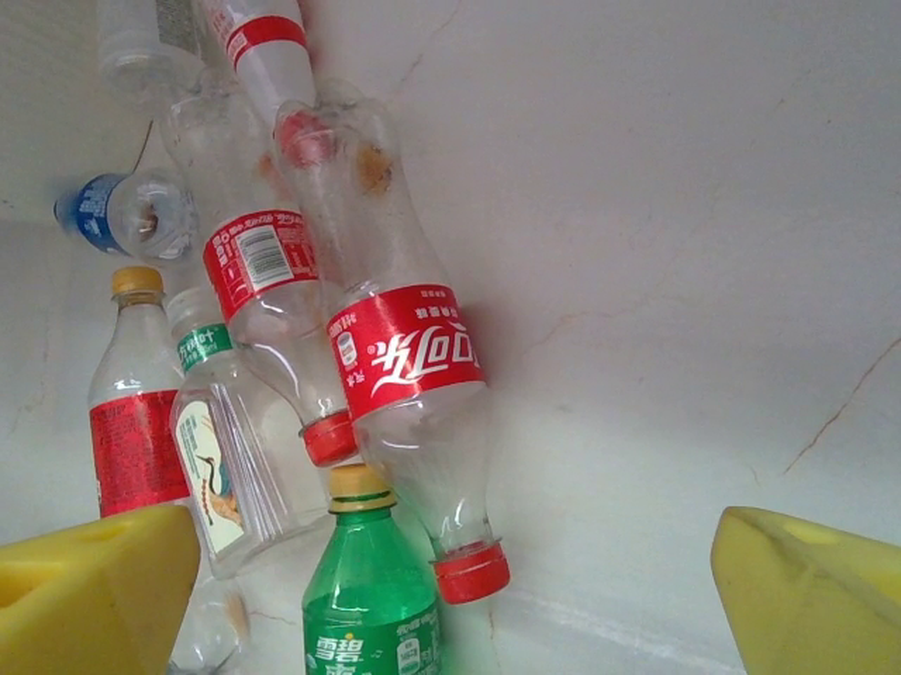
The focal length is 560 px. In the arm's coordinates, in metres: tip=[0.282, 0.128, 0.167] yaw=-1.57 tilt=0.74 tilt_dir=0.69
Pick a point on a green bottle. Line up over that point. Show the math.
Green bottle: pixel (370, 598)
Going straight down, the gripper lands at: (645, 447)
Error right in the image ≈ -0.104 m
Error up in the image ≈ -0.066 m
Image right, in the arm's axes = (cos(yaw), sin(yaw)) = (cos(-1.57), sin(-1.57)) = (0.001, -1.000)
Image up, in the arm's axes = (-sin(yaw), cos(yaw)) = (1.000, 0.001)
Move = error right * image right + error up * image up = -0.104 * (0.001, -1.000) + (-0.066) * (1.000, 0.001) = (-0.066, 0.104) m
New position = tip + move = (0.282, 0.128) + (-0.066, 0.104) = (0.216, 0.232) m
Distance to move = sqrt((-0.066)^2 + 0.104^2) = 0.123 m
Lined up before moving (within 0.02 m)? 0.123 >= 0.02, so no
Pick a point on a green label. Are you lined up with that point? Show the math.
Green label: pixel (401, 647)
Going straight down, the gripper lands at: (645, 447)
Error right in the image ≈ -0.091 m
Error up in the image ≈ -0.085 m
Image right, in the arm's axes = (cos(yaw), sin(yaw)) = (cos(-1.57), sin(-1.57)) = (0.001, -1.000)
Image up, in the arm's axes = (-sin(yaw), cos(yaw)) = (1.000, 0.001)
Move = error right * image right + error up * image up = -0.091 * (0.001, -1.000) + (-0.085) * (1.000, 0.001) = (-0.085, 0.091) m
New position = tip + move = (0.282, 0.128) + (-0.085, 0.091) = (0.197, 0.219) m
Distance to move = sqrt((-0.085)^2 + 0.091^2) = 0.125 m
Lined up (within 0.02 m)? 0.125 >= 0.02, so no
